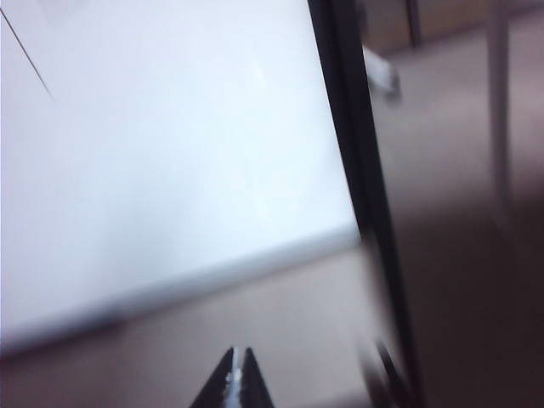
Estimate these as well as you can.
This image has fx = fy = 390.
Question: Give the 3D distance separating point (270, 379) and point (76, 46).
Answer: Roughly 110.5 cm.

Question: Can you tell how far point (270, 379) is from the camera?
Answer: Roughly 119.4 cm.

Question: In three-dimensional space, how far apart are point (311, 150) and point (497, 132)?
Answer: Roughly 102.7 cm.

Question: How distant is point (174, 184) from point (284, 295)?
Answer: Roughly 112.4 cm.

